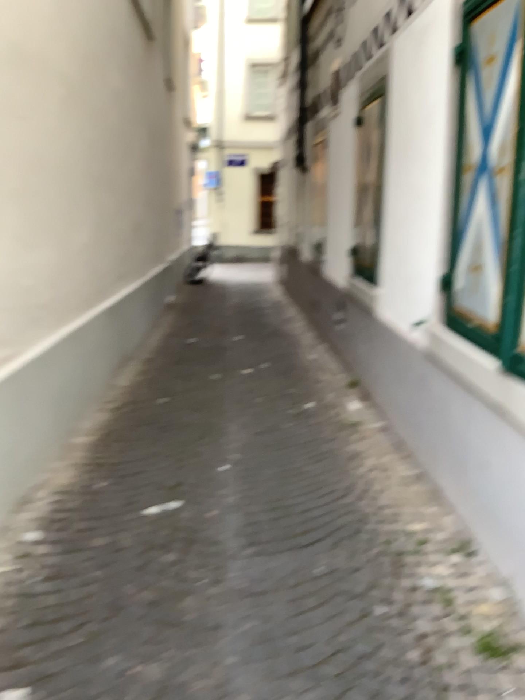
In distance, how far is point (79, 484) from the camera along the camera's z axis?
3.16 metres

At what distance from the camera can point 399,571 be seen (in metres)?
2.45

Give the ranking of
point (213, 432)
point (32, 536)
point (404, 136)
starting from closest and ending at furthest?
point (32, 536), point (404, 136), point (213, 432)

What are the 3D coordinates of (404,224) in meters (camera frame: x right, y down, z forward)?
(0.87, -0.76, 3.64)

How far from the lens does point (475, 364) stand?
250 cm

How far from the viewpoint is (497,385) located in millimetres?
2295

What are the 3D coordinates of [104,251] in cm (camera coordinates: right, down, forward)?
(-127, -77, 471)

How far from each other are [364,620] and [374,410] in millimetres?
2408

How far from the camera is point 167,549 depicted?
2.62 m

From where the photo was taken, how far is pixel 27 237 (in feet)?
9.78

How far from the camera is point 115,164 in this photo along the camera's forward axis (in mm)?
4973

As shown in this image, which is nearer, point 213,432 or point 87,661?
point 87,661

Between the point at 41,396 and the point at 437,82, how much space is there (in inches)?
104

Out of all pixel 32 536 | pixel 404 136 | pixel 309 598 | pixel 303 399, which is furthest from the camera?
pixel 303 399

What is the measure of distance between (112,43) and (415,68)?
8.61 feet

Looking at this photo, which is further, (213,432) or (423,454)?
(213,432)

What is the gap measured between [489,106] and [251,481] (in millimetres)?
2195

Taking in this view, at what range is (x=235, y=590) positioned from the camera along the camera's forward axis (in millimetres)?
2363

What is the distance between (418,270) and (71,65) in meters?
2.49

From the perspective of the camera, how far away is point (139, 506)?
2.99 metres

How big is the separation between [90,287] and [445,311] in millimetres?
2609

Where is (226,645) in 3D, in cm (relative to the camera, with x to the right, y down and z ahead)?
(-13, 104, 206)

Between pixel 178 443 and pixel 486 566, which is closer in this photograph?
pixel 486 566
